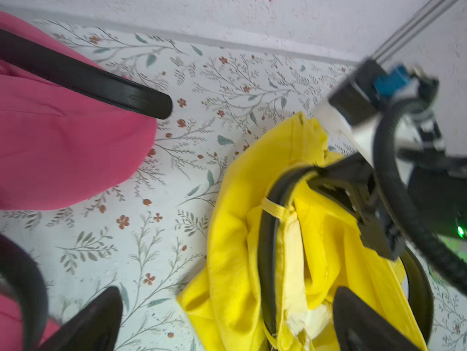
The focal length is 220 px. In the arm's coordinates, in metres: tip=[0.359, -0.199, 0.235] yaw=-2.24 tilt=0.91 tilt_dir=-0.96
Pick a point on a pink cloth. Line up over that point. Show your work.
Pink cloth: pixel (34, 146)
Where the gripper would land: (171, 280)
Error right in the image ≈ -0.157 m
Error up in the image ≈ 0.122 m
Image right, in the arm's axes = (cos(yaw), sin(yaw)) = (cos(-2.24), sin(-2.24)) = (-0.620, -0.784)
Image up, in the arm's axes = (-sin(yaw), cos(yaw)) = (0.784, -0.620)
Move = error right · image right + error up · image up = -0.157 · (-0.620, -0.784) + 0.122 · (0.784, -0.620) = (0.193, 0.047) m
Target = tip + move = (0.359, -0.199) + (0.193, 0.047) = (0.552, -0.152) m
Length of the move = √(0.193² + 0.047²) = 0.199 m
Lined up already (within 0.02 m)? 0.199 ≥ 0.02, so no
